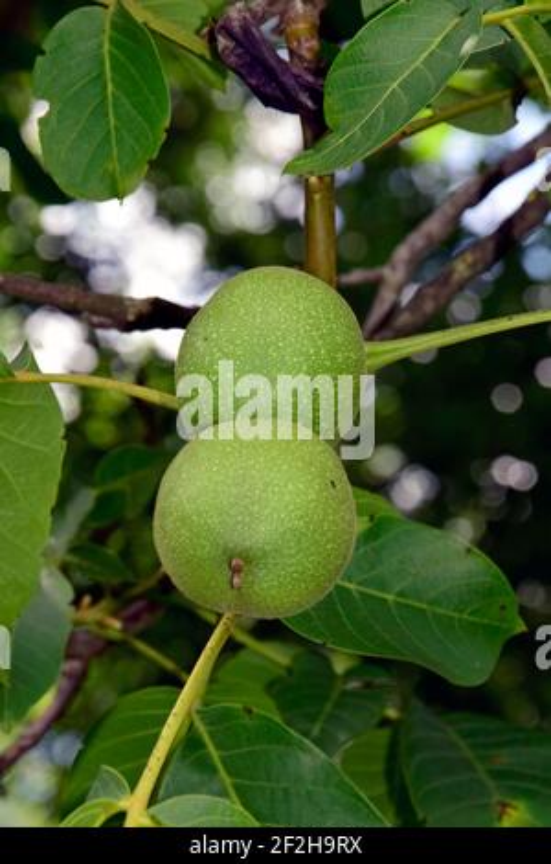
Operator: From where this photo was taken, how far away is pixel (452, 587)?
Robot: approx. 58.1 cm
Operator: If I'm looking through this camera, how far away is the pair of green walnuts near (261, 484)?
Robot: approx. 48.3 cm
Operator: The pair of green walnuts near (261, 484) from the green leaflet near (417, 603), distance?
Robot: approx. 11.2 cm
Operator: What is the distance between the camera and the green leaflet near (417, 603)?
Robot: approx. 58.1 cm
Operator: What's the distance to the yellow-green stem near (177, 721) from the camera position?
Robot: approx. 48.7 cm
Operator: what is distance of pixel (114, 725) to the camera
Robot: approx. 61.6 cm
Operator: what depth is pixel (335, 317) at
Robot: approx. 51.4 cm
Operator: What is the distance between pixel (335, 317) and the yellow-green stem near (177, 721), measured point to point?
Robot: approx. 10.5 cm
